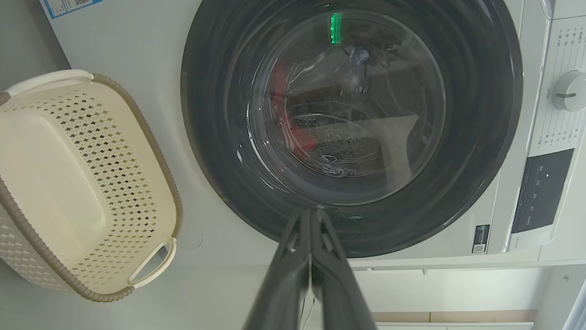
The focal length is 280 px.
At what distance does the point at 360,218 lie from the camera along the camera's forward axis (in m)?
0.432

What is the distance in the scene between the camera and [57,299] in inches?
17.09

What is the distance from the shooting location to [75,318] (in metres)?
0.455

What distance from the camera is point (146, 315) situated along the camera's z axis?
23.85 inches

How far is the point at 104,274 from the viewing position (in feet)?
1.298
